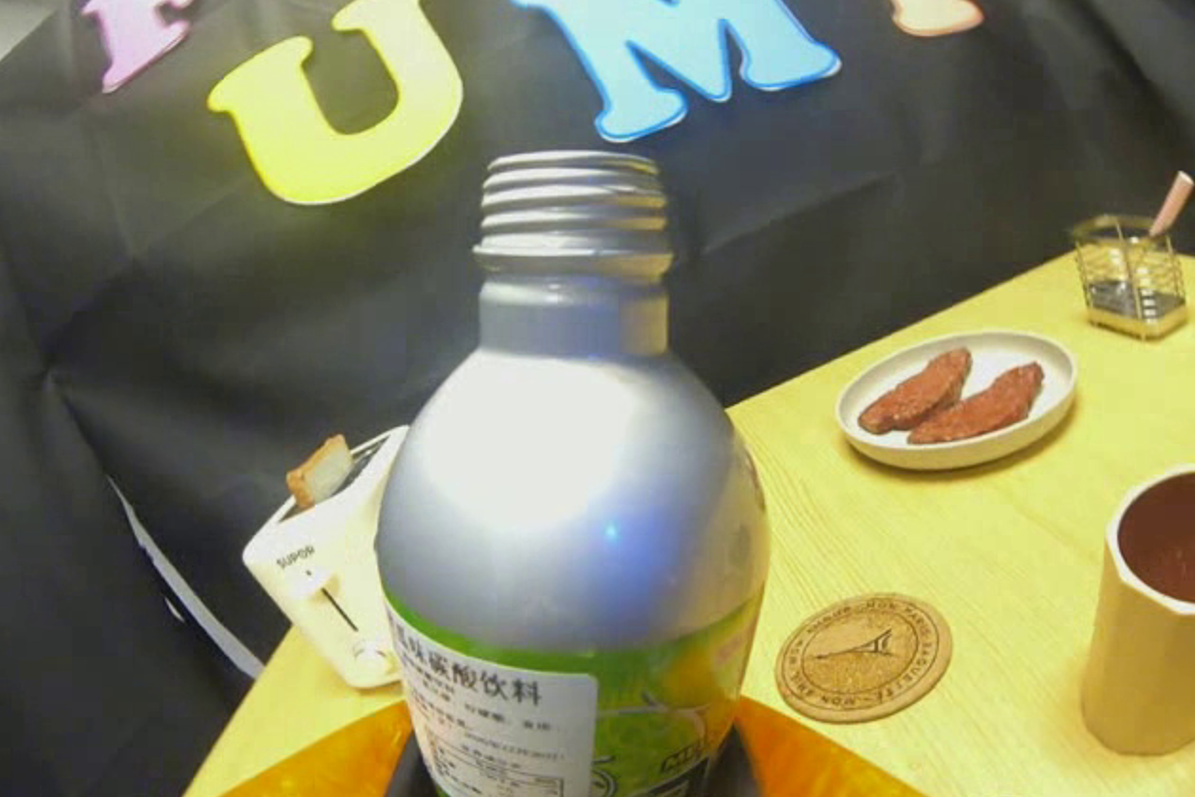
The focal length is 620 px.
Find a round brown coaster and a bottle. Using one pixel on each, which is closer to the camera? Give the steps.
Round brown coaster: at (865, 653), depth ≈ 26.5 cm
Bottle: at (569, 545), depth ≈ 7.5 cm
Comparison: 7.5 < 26.5
Closer: bottle
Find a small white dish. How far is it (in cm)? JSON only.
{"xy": [1000, 346], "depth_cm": 46.8}
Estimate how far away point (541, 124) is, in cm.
57.6
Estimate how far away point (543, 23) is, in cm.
53.1
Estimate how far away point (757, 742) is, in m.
0.112
